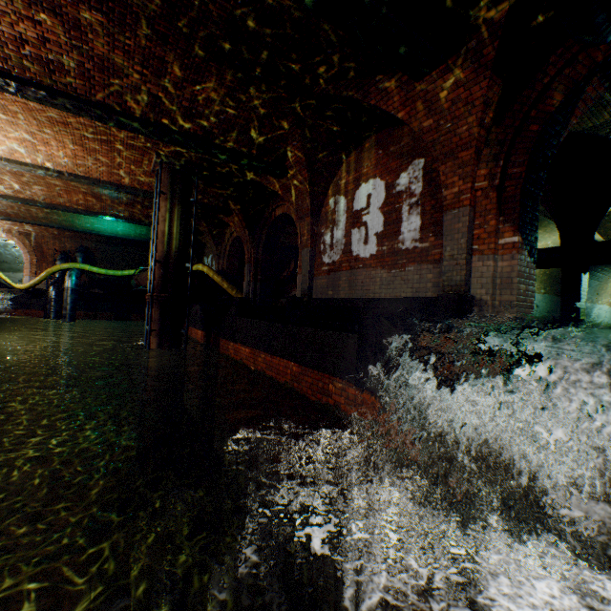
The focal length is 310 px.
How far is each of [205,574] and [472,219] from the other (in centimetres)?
821

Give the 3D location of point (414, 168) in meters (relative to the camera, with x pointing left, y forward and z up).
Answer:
(-2.33, 6.50, 2.91)

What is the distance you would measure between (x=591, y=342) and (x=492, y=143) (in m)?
4.72

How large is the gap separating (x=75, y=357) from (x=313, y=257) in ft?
65.2

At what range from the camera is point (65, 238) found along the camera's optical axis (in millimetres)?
21969

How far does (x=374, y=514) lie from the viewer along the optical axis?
392 cm

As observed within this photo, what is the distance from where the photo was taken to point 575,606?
238cm

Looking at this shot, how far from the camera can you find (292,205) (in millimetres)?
9906

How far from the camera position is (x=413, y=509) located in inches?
135

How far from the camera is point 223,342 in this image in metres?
9.60

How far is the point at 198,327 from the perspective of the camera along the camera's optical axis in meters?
12.2

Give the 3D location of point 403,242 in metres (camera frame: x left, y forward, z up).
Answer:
(-2.13, 6.64, 1.38)

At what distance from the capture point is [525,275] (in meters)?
4.94

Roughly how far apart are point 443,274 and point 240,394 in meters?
5.79

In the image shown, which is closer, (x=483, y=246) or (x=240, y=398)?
(x=483, y=246)

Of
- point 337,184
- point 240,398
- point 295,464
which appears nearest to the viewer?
point 295,464

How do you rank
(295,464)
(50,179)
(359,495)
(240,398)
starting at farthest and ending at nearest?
(50,179), (240,398), (295,464), (359,495)

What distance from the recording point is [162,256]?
9.60 metres

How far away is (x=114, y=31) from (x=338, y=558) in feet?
29.8

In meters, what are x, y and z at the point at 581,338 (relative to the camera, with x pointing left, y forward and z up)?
(-5.93, 6.55, -0.71)

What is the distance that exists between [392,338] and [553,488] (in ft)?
6.26

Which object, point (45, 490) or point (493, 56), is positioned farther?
point (45, 490)
